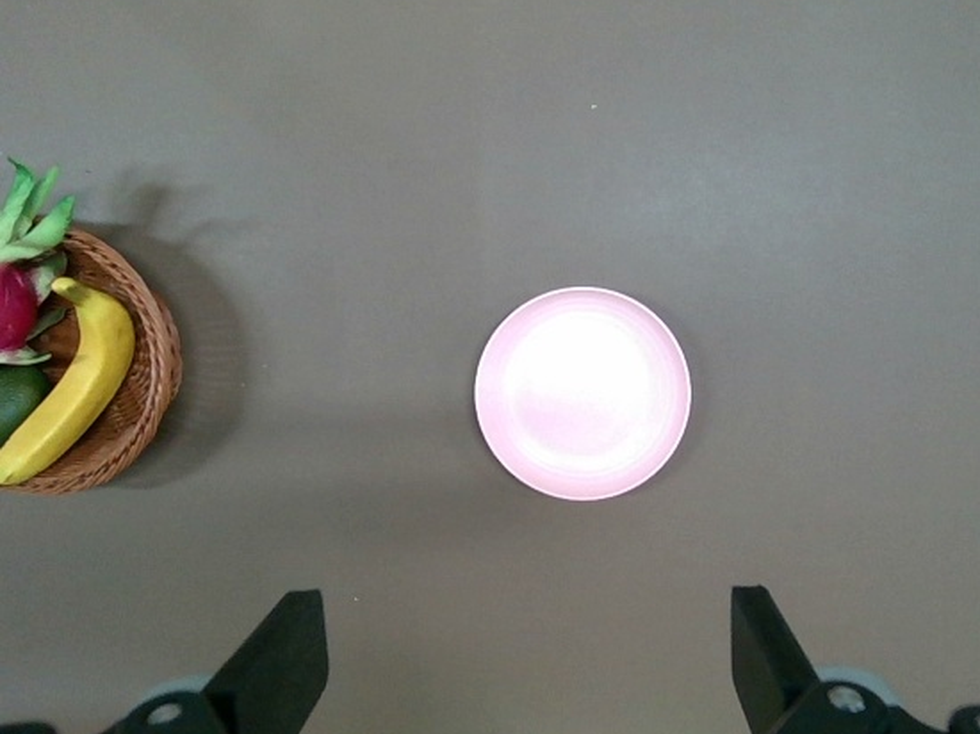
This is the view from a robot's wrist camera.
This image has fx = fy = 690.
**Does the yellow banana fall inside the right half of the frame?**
no

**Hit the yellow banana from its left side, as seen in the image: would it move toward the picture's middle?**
yes

